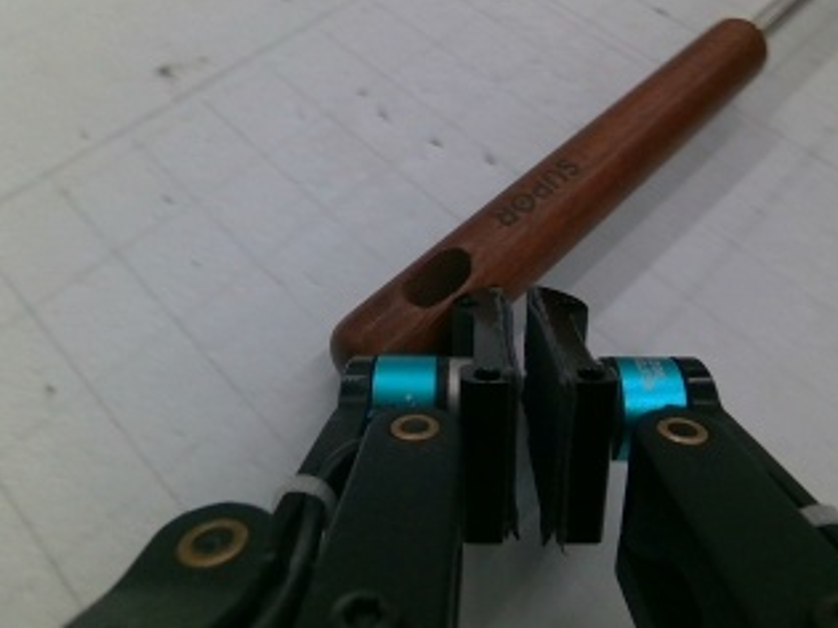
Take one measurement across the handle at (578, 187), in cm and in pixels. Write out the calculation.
Physical size ≈ 1.5 cm
Edges: (551, 152), (602, 217)
Size in pixels = √((602 − 551)² + (217 − 152)²) = 83 px
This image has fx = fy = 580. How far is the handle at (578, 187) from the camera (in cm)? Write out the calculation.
Depth = focal length × physical size ÷ size in pixels = 580 × 1.5 ÷ 83 = 10.5 cm
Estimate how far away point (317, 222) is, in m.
0.131
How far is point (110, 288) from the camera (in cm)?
12.1
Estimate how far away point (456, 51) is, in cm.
15.9
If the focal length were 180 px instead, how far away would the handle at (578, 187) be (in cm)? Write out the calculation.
Depth = focal length × physical size ÷ size in pixels = 180 × 1.5 ÷ 83 = 3.3 cm
